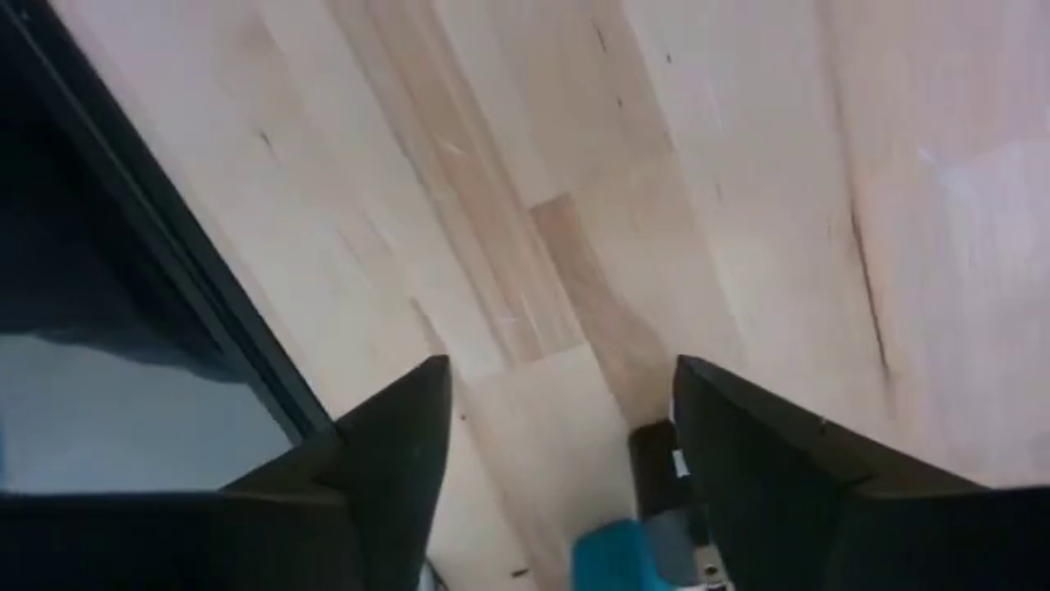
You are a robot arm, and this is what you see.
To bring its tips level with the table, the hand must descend 5.8 centimetres.
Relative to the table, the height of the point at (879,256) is 0.0 centimetres.
